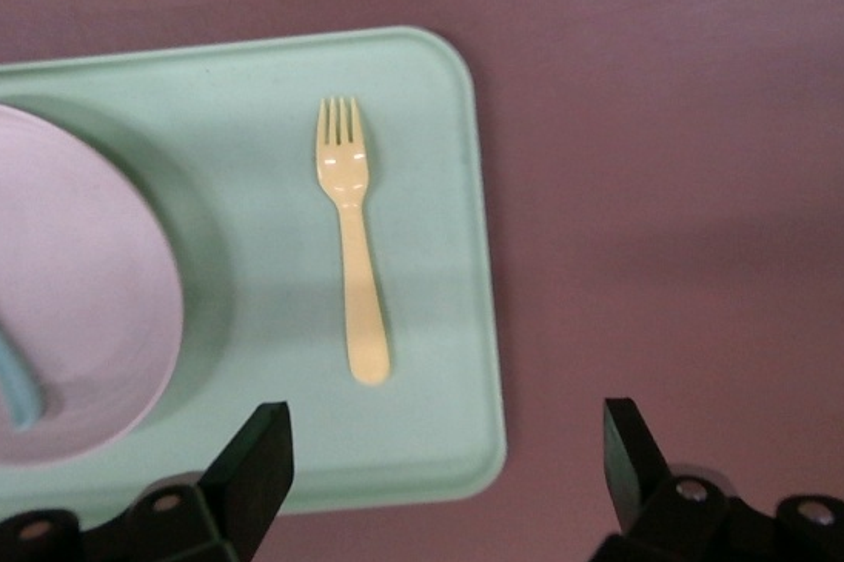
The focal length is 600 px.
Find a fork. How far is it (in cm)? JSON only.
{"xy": [353, 244], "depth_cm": 31.2}
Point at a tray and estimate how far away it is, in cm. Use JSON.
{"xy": [268, 244], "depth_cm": 31.5}
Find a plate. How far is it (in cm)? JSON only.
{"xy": [83, 290], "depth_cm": 31.7}
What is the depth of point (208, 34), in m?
0.292
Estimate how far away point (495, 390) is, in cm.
33.3
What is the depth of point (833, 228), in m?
0.320
